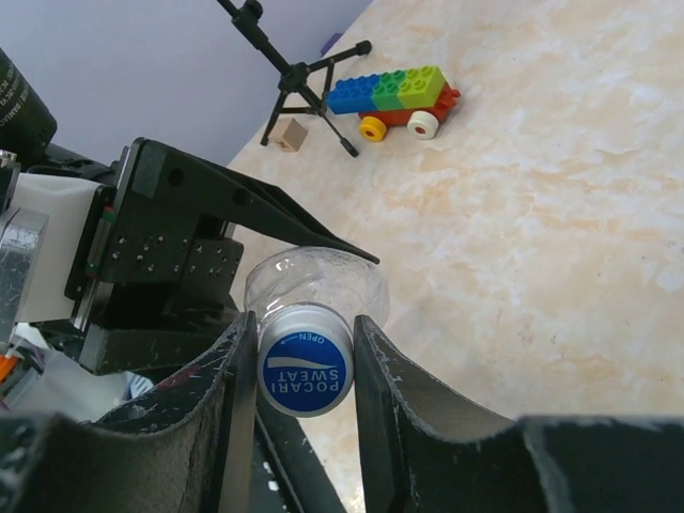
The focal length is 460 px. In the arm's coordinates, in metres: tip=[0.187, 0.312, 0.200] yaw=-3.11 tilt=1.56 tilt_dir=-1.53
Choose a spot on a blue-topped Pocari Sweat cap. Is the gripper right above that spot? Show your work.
Blue-topped Pocari Sweat cap: pixel (305, 367)
Where the gripper would land: (309, 323)
Error right in the picture ≈ 0.002 m
Error up in the picture ≈ -0.018 m
Picture right, in the arm's axes = (cos(yaw), sin(yaw)) = (cos(-3.11), sin(-3.11)) = (-1.000, -0.032)
Picture up, in the arm's axes = (-sin(yaw), cos(yaw)) = (0.032, -1.000)
Move = error right × picture right + error up × picture up = 0.002 × (-1.000, -0.032) + (-0.018) × (0.032, -1.000) = (-0.003, 0.018) m
Target = tip + move = (0.187, 0.312) + (-0.003, 0.018) = (0.184, 0.330) m
Length of the move = √((-0.003)² + 0.018²) = 0.018 m
Lined up (within 0.02 m)? 0.018 < 0.02, so yes
